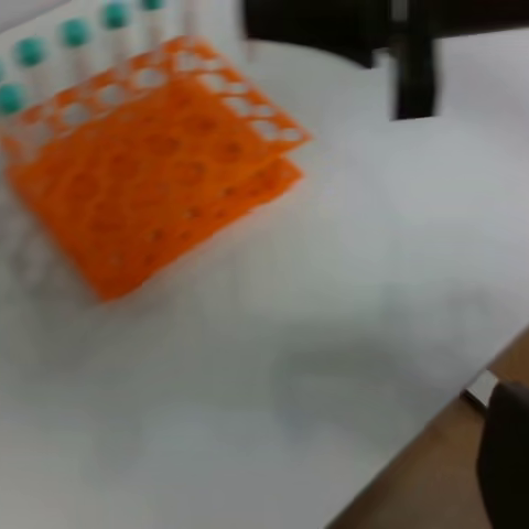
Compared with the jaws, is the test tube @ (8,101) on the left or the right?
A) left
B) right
A) left
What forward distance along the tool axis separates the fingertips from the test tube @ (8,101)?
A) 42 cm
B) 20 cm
A) 42 cm
